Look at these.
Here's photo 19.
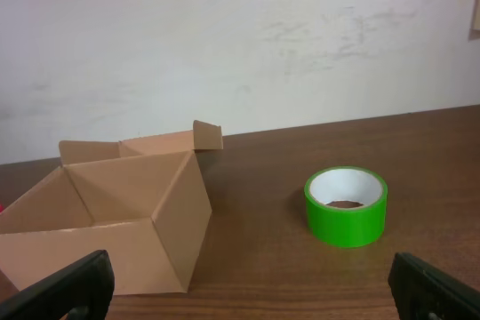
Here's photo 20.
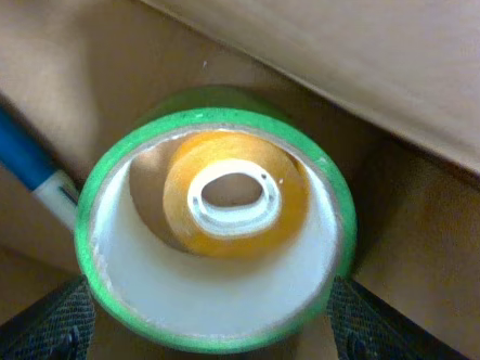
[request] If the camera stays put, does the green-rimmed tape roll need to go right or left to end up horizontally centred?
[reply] right
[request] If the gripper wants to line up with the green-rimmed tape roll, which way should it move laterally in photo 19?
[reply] right
